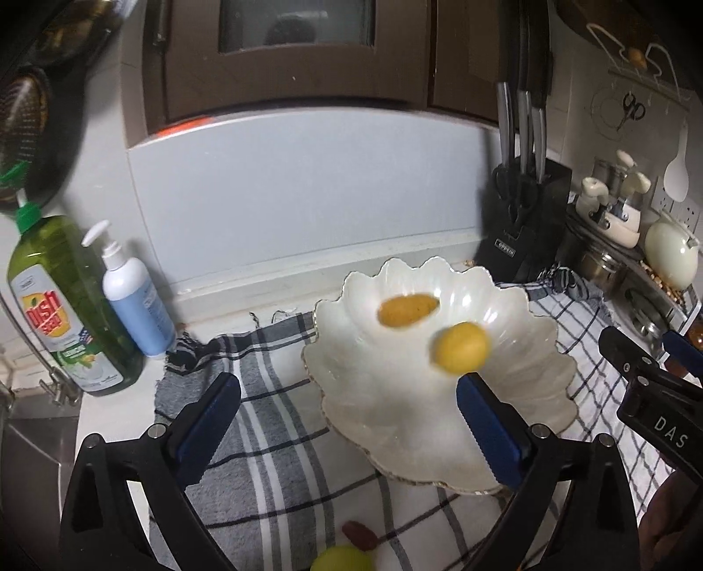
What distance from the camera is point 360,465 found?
8.36 inches

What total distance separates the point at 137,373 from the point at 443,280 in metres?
0.418

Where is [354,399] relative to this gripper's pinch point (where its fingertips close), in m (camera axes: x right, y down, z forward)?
(0.007, 0.063, 0.120)

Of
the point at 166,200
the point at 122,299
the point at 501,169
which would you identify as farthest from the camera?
the point at 501,169

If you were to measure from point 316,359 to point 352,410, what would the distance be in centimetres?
5.8

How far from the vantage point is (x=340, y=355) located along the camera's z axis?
10.88 inches

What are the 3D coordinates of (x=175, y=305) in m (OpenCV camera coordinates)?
(-0.234, 0.009, 0.313)

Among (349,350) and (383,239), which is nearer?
(349,350)

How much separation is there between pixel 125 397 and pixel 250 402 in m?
0.180

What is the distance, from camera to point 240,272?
34.1 cm

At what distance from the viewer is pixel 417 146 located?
0.314 m

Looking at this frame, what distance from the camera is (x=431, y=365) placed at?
0.969 ft

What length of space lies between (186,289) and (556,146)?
79.0 centimetres

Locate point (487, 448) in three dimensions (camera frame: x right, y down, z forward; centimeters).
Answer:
(4.8, 5.1, 7.3)

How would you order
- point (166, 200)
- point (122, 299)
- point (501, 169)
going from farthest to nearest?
point (501, 169)
point (166, 200)
point (122, 299)

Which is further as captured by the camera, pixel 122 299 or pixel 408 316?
pixel 408 316

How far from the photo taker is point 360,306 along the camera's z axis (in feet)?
1.021

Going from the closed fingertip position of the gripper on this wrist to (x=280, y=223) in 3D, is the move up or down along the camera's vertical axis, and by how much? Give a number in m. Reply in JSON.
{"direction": "up", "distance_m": 0.128}

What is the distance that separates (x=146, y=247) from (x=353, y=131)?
289 mm

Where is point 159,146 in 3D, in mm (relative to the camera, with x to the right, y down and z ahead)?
(-201, -162, 201)

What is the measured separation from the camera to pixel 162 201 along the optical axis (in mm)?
241

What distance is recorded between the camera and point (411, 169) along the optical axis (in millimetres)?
335

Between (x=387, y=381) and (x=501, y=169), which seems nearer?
(x=387, y=381)

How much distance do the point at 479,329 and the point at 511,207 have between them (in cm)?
21.6

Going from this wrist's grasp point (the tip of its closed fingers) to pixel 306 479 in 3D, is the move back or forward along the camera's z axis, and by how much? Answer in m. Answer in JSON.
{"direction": "forward", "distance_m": 0.069}

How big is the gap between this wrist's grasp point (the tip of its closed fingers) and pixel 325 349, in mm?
130

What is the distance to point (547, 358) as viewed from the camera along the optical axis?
24.2 cm
